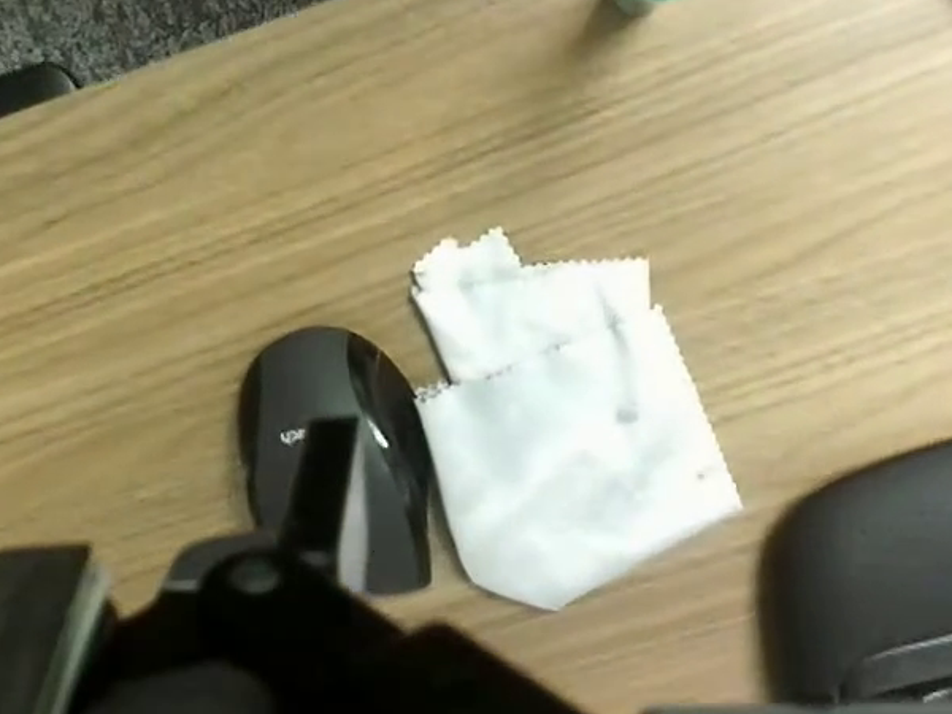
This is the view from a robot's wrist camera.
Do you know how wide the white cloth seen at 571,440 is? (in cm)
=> 10.6 centimeters
